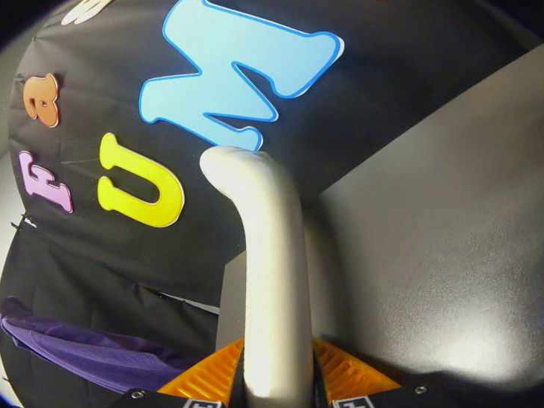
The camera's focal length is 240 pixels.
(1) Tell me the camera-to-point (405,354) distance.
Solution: 9.0 cm
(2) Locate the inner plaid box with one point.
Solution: I'd need a view that shows the inner plaid box, and this one doesn't.
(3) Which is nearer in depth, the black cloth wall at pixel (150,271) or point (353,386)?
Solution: Point (353,386)
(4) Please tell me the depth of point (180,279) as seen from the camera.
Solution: 88.3 cm
